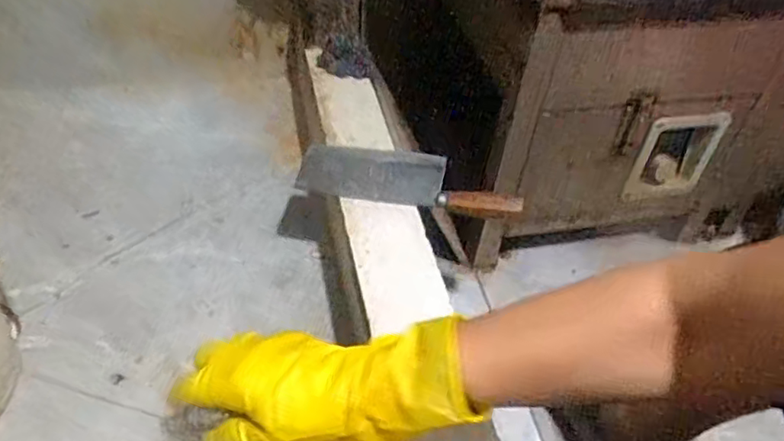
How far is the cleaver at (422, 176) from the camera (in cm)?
77.0
